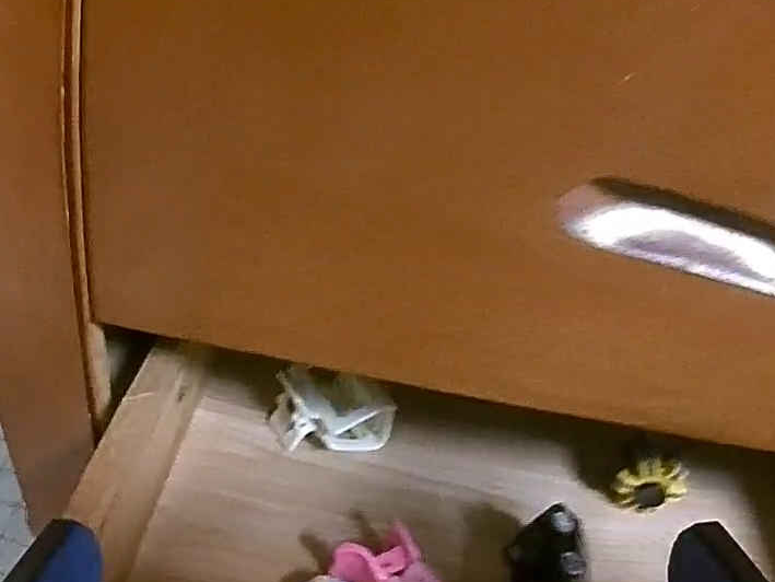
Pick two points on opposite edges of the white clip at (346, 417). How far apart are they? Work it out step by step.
Actual size ≈ 5.8 cm
Opposite edges: (275, 405), (393, 426)
Size in the image = sqrt((393 - 275)^2 + (426 - 405)^2) = 120 px
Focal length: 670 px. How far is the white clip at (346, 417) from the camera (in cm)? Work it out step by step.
Distance from the camera = focal length * actual size / size in the image = 670 * 5.8 / 120 = 32.4 cm
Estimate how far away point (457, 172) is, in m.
0.171
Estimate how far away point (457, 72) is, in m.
0.155
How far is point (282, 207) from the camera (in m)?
0.182
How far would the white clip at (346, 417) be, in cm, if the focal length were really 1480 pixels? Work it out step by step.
Distance from the camera = focal length * actual size / size in the image = 1480 * 5.8 / 120 = 71.5 cm
